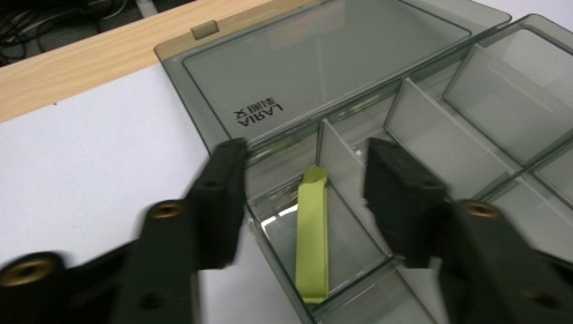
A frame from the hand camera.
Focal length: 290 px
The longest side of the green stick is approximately 6.7 centimeters.
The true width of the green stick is 1.4 centimeters.
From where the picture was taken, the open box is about 13.9 centimeters away.
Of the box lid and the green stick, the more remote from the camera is the box lid.
